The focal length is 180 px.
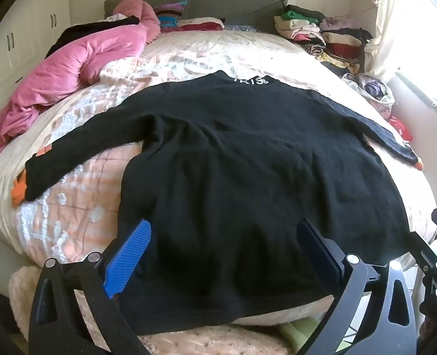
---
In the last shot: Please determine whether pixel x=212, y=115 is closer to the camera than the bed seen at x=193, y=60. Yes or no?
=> Yes.
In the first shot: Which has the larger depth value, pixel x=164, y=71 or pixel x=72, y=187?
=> pixel x=164, y=71
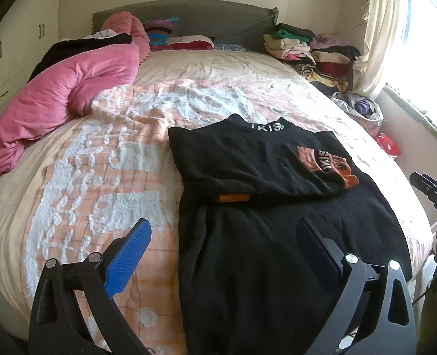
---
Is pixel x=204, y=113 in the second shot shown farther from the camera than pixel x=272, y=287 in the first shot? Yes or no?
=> Yes.
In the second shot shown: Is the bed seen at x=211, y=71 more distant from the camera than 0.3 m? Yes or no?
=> Yes.
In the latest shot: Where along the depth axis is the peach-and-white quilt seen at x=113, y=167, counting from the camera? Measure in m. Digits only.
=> 0.265
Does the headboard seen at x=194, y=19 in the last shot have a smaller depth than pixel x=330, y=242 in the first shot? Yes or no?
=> No.
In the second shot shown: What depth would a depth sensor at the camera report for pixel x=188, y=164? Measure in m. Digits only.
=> 0.256
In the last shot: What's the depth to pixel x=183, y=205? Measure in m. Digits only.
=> 0.222
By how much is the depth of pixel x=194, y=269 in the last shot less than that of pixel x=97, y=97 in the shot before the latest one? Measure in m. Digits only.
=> 0.184
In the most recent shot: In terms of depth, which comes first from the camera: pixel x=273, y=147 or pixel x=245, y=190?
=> pixel x=245, y=190
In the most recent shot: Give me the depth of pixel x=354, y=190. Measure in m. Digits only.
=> 0.273
